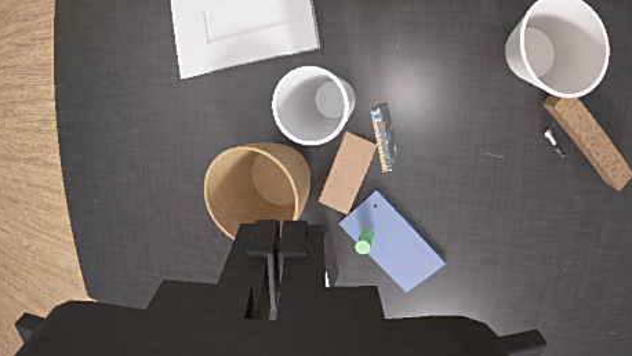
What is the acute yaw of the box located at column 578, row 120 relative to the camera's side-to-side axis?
41 deg
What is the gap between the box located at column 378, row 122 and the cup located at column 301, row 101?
18 millimeters
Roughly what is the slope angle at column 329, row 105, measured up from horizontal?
0 deg
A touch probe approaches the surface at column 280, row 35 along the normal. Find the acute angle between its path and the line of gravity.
1 deg
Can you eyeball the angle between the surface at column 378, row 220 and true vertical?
90 deg
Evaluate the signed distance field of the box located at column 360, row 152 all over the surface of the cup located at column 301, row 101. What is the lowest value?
11 millimeters
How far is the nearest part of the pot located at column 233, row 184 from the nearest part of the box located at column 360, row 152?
14 millimeters
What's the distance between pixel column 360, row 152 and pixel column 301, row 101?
83 millimeters
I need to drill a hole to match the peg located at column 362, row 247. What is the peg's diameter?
16 millimeters
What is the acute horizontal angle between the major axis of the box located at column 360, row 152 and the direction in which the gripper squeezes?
70 deg
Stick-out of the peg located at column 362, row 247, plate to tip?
35 millimeters
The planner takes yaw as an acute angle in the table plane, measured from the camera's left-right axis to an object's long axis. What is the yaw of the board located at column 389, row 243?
44 deg
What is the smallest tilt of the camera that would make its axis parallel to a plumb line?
22 deg
